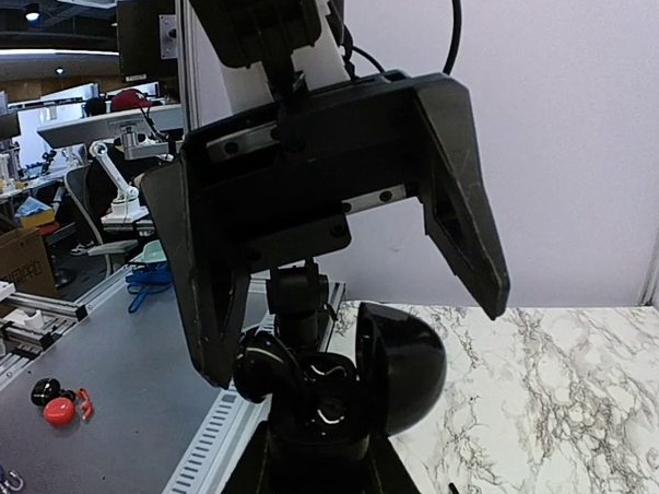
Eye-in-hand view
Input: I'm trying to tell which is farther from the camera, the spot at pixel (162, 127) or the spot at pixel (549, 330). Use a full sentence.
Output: Between the spot at pixel (162, 127) and the spot at pixel (549, 330), the object deeper in the scene is the spot at pixel (162, 127).
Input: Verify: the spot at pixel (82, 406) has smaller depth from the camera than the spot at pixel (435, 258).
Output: yes
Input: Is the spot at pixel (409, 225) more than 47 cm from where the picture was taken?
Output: yes
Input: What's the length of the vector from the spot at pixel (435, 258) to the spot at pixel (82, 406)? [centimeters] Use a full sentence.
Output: In the real scene, the spot at pixel (435, 258) and the spot at pixel (82, 406) are separated by 66.4 cm, point to point.
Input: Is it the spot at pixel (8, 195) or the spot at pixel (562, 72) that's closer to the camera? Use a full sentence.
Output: Checking the spot at pixel (8, 195) against the spot at pixel (562, 72), the one with less depth is the spot at pixel (562, 72).
